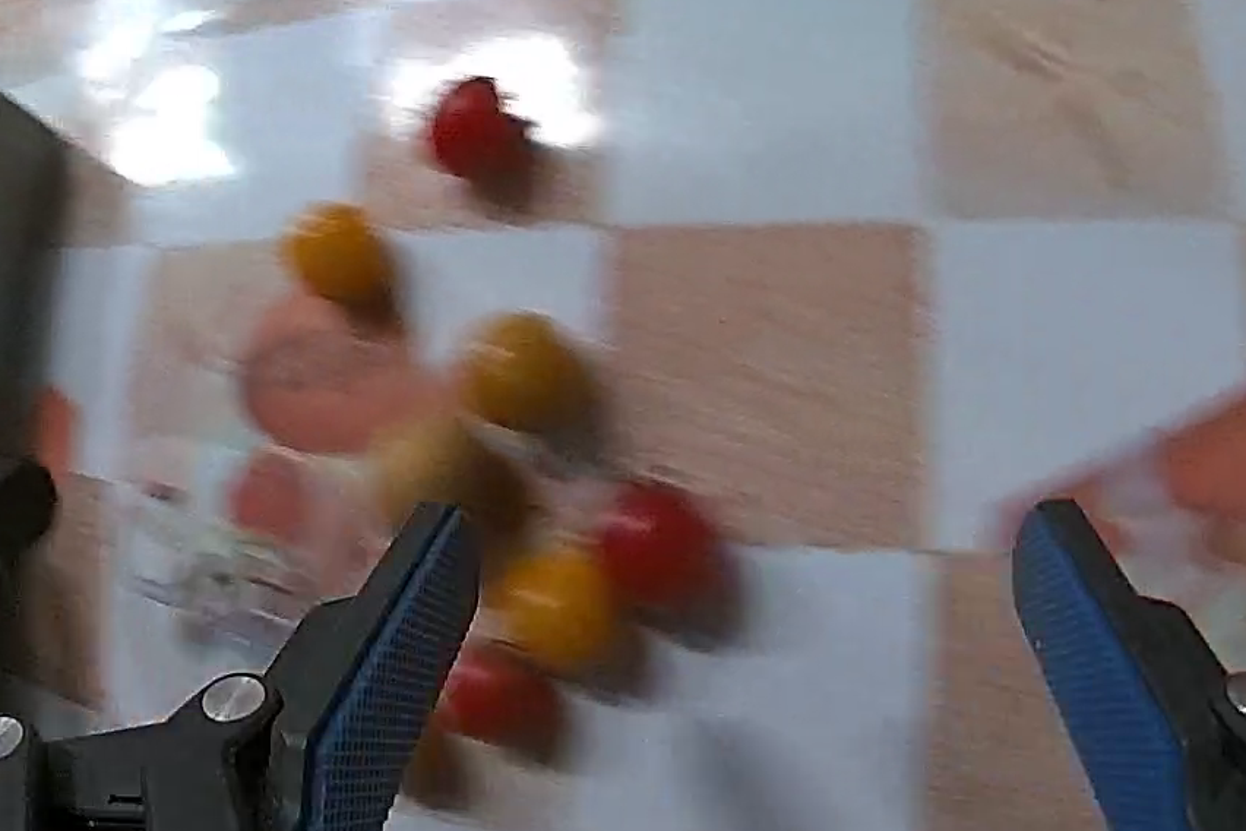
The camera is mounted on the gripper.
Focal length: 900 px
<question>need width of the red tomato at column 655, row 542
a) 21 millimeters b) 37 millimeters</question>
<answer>a) 21 millimeters</answer>
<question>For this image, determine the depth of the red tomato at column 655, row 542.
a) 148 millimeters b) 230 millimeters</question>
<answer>a) 148 millimeters</answer>
